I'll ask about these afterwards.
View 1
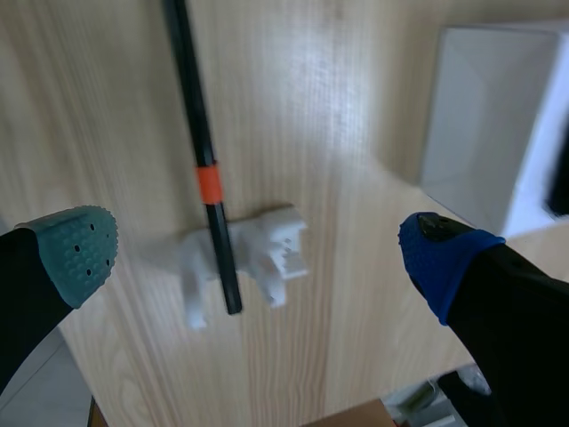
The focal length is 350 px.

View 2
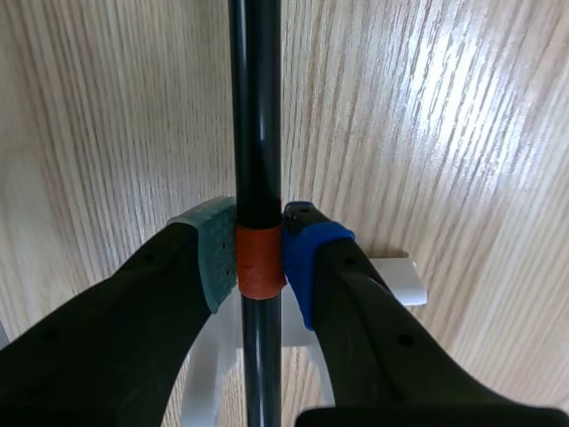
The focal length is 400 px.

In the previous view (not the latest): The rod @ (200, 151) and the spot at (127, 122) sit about 5 cm from each other.
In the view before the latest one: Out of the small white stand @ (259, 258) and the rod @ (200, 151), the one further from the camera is the small white stand.
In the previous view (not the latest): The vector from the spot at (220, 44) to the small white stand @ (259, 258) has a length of 12 cm.
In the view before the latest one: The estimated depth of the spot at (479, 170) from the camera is 21 cm.
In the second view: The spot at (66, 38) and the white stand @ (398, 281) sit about 13 cm from each other.
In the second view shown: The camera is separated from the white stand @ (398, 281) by 14 cm.
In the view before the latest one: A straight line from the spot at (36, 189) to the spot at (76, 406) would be 134 cm long.
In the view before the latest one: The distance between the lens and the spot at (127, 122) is 18 cm.
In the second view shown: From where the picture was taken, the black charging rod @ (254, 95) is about 9 cm away.
